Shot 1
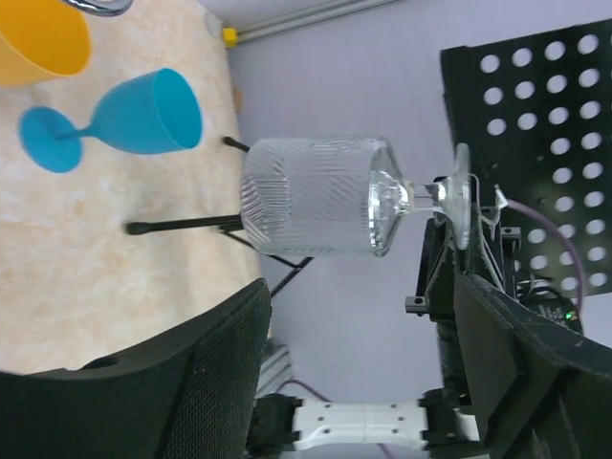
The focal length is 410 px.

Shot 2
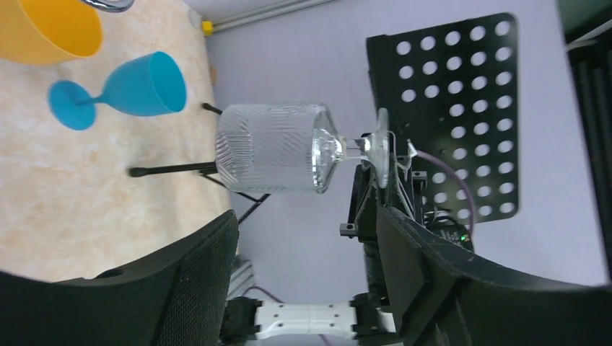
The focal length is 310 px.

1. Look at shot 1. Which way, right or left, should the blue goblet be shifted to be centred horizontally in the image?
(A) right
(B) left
(A)
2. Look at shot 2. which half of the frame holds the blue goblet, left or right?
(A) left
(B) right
(A)
